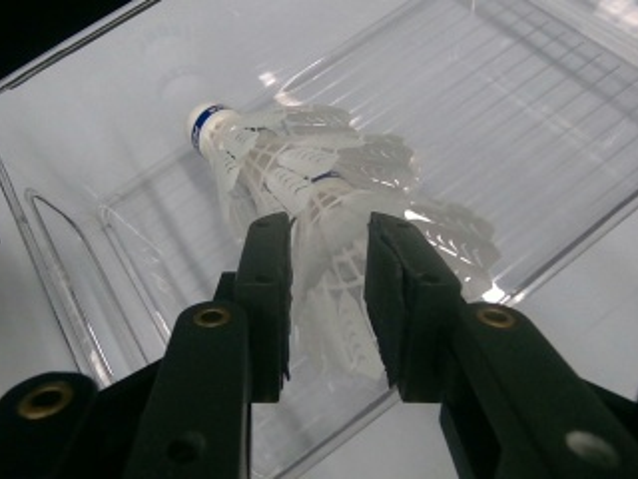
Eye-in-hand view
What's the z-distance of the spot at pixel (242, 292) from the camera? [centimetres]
7.4
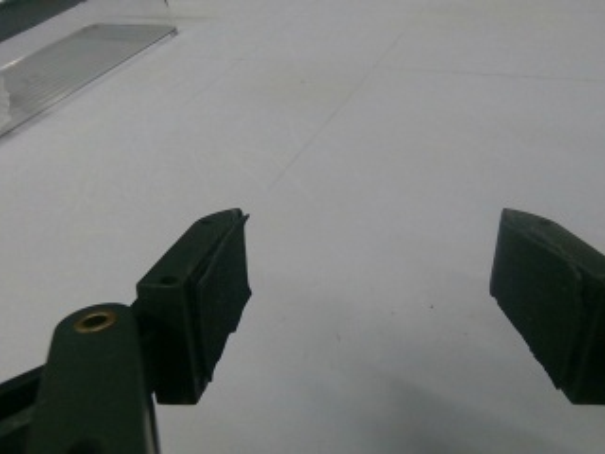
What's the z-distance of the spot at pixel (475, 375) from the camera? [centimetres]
12.5
